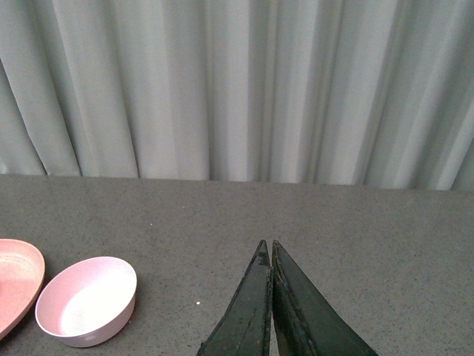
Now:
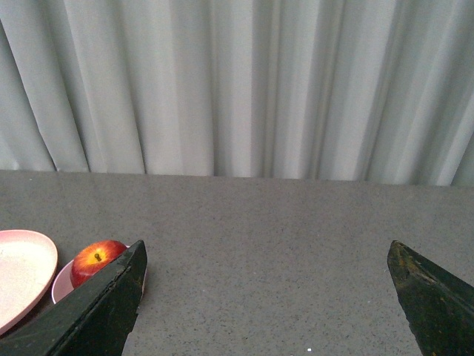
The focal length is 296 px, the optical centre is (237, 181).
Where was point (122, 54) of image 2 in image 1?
[114, 55]
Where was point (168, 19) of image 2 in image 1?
[161, 19]
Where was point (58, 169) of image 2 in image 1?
[48, 173]
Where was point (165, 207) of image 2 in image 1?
[159, 213]
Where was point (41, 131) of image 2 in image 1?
[30, 134]
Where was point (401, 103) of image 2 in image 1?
[400, 106]
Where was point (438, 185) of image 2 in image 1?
[438, 189]
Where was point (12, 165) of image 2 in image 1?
[1, 169]
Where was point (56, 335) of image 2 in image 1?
on the gripper
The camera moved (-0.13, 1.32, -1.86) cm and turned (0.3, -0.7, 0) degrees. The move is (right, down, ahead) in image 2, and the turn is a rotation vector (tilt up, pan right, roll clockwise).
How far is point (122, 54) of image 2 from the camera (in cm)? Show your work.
Same point in image 1: (114, 55)
Lens distortion: small
Corrected for the turn = (114, 55) rotated by (-0.3, 0.7, 0) degrees = (118, 57)
Disparity in x = 118 - 122 = -4 px, too small to triangulate
Estimated depth: about 60.8 cm
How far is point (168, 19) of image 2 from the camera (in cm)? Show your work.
Same point in image 1: (161, 19)
Lens distortion: small
Corrected for the turn = (161, 19) rotated by (-0.3, 0.7, 0) degrees = (165, 21)
Disparity in x = 165 - 168 = -3 px, too small to triangulate
Estimated depth: about 55.7 cm
